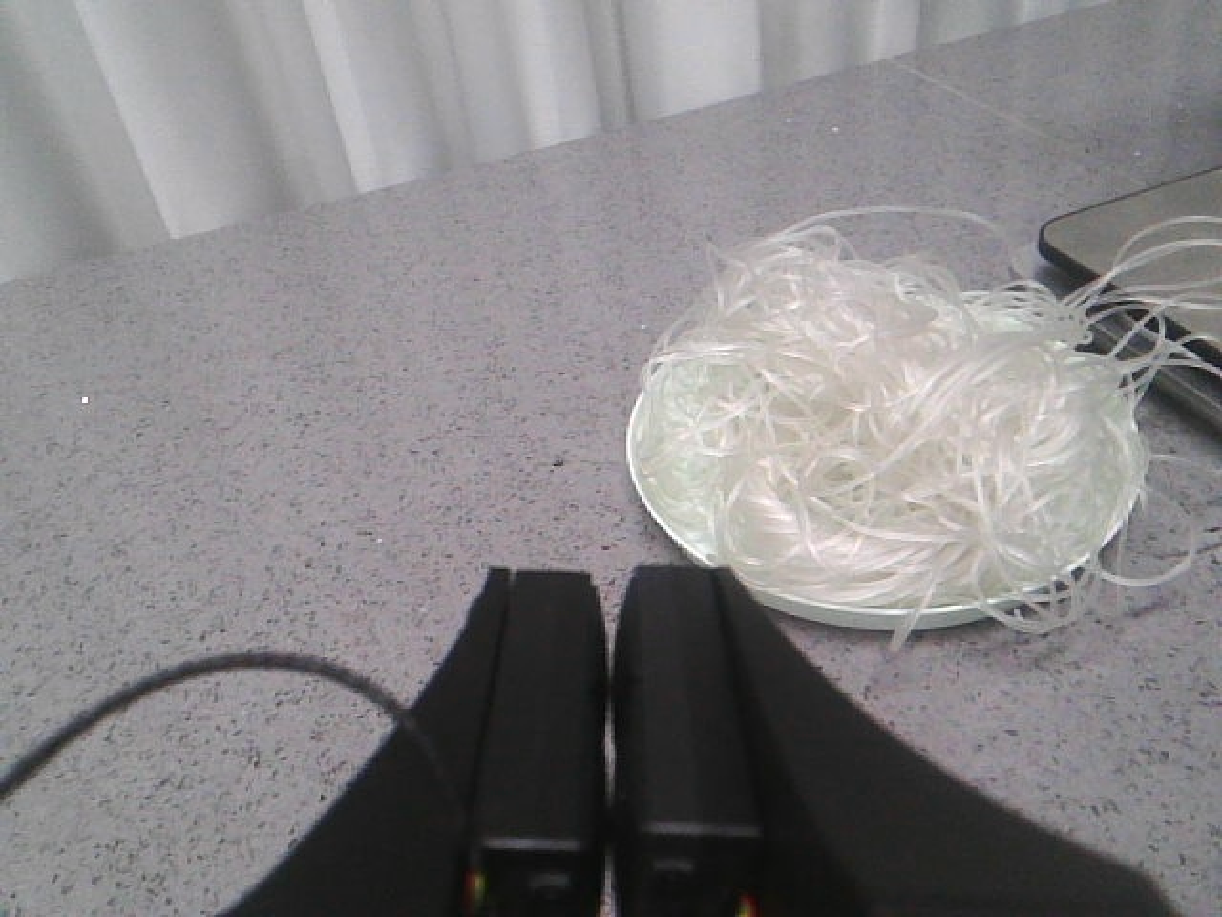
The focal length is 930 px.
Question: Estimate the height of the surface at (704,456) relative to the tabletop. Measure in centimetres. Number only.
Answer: 3.7

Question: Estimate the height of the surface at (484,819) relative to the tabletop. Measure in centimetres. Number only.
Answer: 18.4

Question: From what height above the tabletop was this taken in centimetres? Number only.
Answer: 25.4

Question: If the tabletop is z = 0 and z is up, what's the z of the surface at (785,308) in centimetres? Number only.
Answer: 7.4

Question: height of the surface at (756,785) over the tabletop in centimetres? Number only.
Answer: 17.9

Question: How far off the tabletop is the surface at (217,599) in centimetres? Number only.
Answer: 0.0

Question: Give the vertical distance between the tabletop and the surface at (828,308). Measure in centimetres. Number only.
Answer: 7.4

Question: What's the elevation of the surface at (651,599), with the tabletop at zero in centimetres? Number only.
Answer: 17.1

